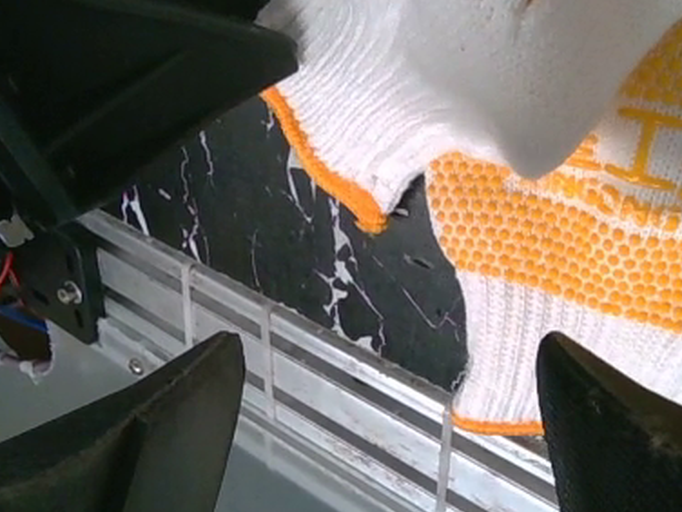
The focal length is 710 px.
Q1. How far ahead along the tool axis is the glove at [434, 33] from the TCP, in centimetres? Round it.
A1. Close to 6 centimetres.

